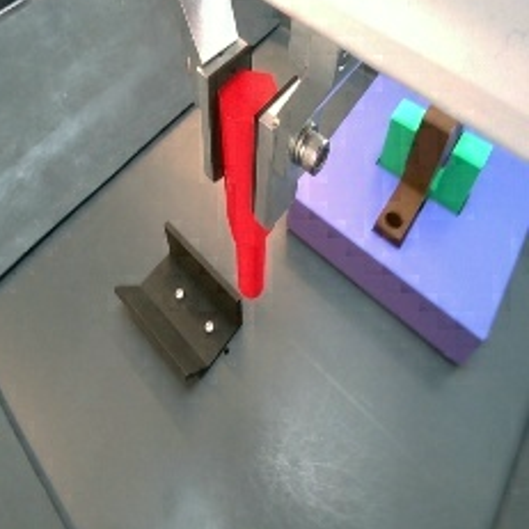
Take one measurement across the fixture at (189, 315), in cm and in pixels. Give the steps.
Actual size ≈ 12.0 cm
Endpoints: (149, 275), (223, 349)
Apparent size = √((223 − 149)² + (349 − 275)²) = 105 px
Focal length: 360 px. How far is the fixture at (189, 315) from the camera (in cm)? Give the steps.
Depth = focal length × actual size ÷ apparent size = 360 × 12.0 ÷ 105 = 41.1 cm
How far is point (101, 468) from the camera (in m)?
0.359
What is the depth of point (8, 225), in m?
0.466
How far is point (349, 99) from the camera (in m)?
0.584
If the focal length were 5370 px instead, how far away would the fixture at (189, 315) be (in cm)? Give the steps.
Depth = focal length × actual size ÷ apparent size = 5370 × 12.0 ÷ 105 = 613.7 cm
